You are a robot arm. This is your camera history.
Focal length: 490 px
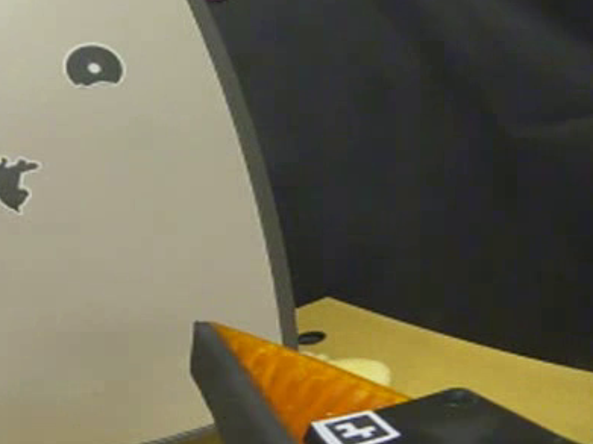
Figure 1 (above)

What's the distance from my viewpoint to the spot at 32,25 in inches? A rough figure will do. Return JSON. {"value_in": 12}
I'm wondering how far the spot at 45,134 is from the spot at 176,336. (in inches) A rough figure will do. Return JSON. {"value_in": 8}
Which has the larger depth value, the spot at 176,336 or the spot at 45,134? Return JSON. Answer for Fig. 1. {"value": "spot at 176,336"}
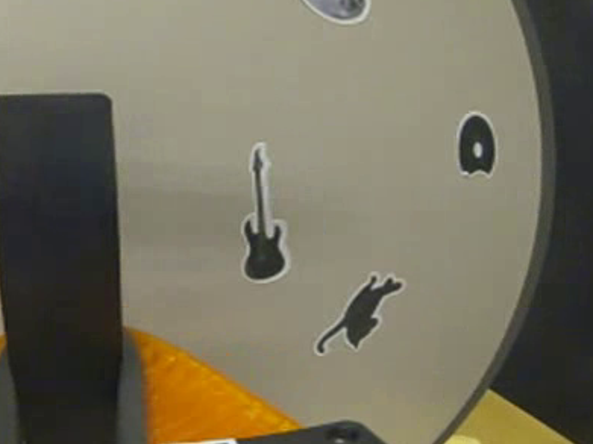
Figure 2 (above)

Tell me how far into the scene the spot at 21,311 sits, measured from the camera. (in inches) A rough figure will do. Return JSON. {"value_in": 4}
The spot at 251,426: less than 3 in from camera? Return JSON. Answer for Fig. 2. {"value": false}
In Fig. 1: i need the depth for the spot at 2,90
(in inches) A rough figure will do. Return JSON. {"value_in": 11}
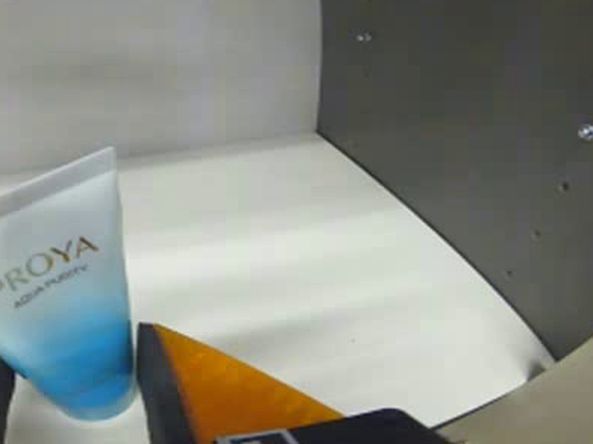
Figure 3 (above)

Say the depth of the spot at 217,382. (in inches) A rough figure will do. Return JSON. {"value_in": 5}
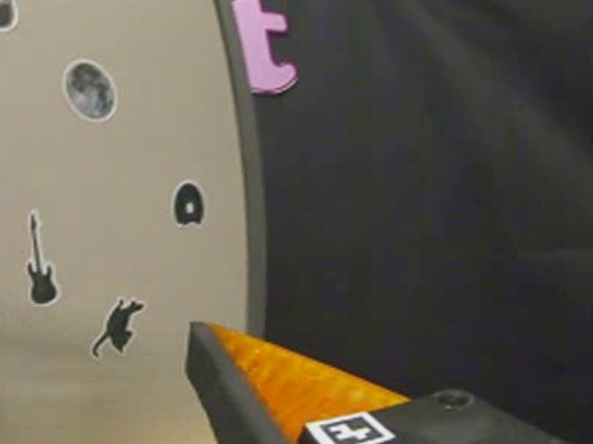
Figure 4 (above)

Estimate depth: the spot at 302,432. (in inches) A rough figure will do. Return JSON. {"value_in": 4}
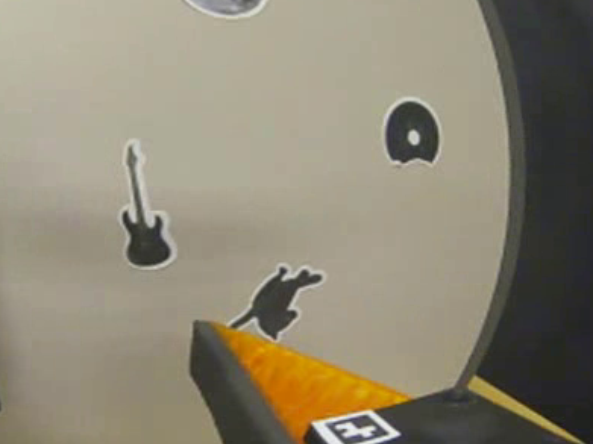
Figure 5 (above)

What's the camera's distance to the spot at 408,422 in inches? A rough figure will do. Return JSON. {"value_in": 4}
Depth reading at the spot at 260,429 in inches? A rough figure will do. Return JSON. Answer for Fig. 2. {"value_in": 4}
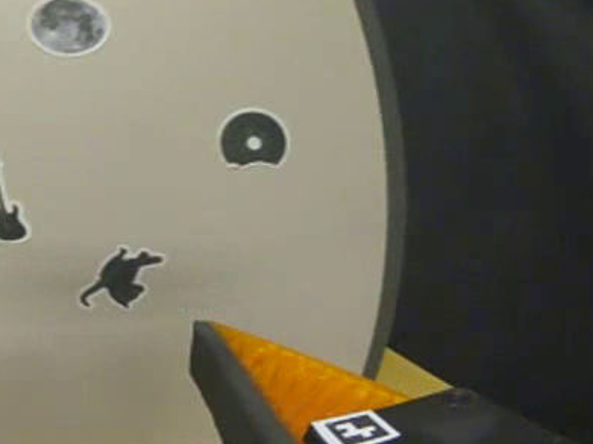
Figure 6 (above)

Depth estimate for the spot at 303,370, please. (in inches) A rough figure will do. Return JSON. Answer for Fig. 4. {"value_in": 5}
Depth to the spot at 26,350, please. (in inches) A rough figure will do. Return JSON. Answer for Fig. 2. {"value_in": 4}
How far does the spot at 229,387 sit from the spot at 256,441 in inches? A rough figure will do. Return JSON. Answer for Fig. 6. {"value_in": 1}
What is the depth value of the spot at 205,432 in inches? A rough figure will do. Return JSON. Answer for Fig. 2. {"value_in": 4}
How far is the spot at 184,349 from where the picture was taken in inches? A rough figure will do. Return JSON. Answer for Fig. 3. {"value_in": 5}
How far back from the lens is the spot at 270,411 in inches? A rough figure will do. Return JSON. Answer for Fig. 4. {"value_in": 4}
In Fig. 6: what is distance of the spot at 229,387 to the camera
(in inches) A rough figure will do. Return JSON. {"value_in": 5}
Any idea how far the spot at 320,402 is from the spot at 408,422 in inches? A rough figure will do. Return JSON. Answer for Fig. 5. {"value_in": 1}
